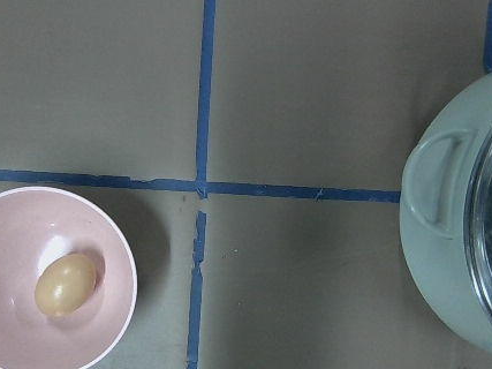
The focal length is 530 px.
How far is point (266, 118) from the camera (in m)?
0.463
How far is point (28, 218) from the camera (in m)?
0.451
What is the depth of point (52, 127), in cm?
46.3
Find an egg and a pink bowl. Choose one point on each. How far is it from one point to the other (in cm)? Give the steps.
Egg: pixel (66, 283), depth ≈ 43.7 cm
Pink bowl: pixel (1, 247), depth ≈ 45.4 cm
Difference in the image plane ≈ 6.6 cm
Depth difference = 45.4 - 43.7 = 1.7 cm
Straight-line distance = √(difference in the image plane² + depth difference²) = √(6.6² + 1.7²) = 6.8 cm
